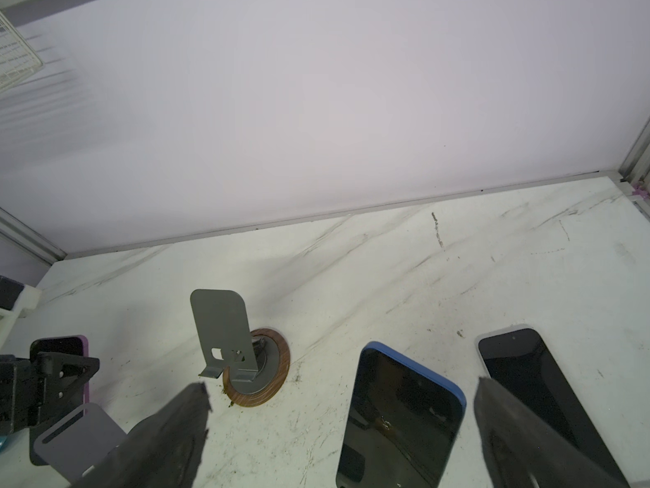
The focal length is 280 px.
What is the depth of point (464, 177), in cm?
49.5
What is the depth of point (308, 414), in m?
0.331
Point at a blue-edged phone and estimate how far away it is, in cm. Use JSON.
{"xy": [406, 412], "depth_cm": 18.5}
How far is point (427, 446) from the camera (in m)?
0.180
